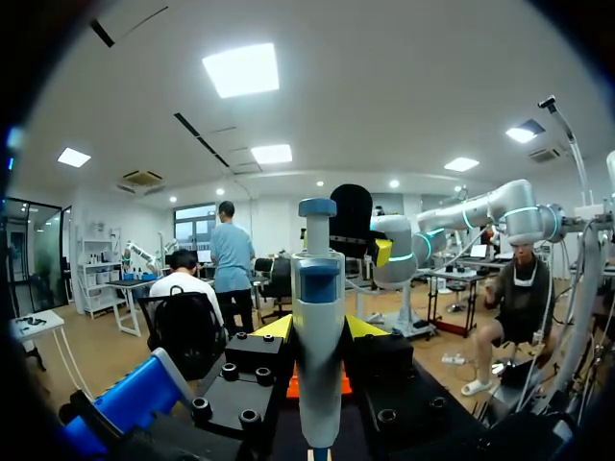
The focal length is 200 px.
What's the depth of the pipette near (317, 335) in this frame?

about 8.3 centimetres

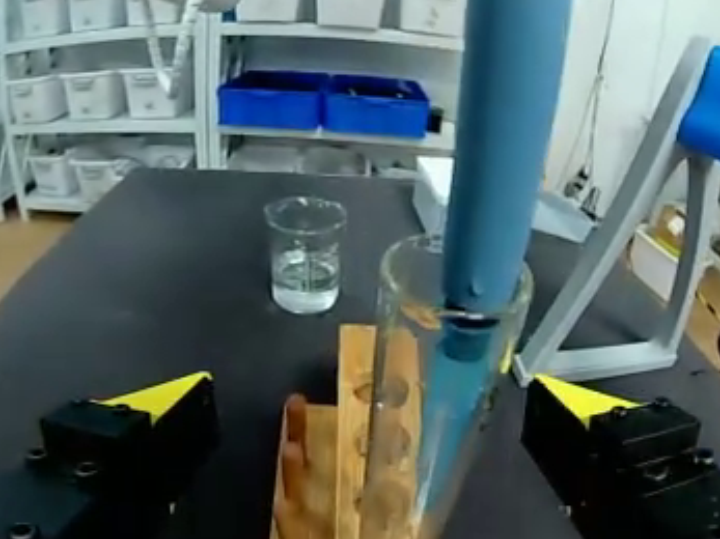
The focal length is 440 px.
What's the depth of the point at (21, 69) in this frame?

about 178.1 centimetres

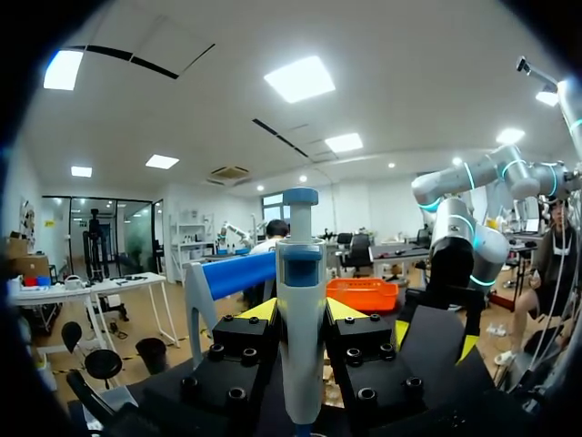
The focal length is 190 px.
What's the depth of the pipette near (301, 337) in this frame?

about 7.6 centimetres

